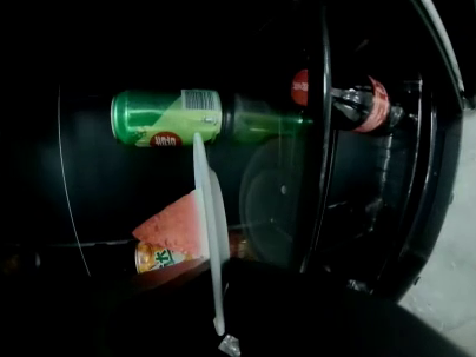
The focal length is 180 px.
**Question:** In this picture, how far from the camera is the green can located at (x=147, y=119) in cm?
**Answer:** ~15.9 centimetres

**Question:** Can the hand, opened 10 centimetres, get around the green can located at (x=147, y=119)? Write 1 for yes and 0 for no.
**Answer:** 1

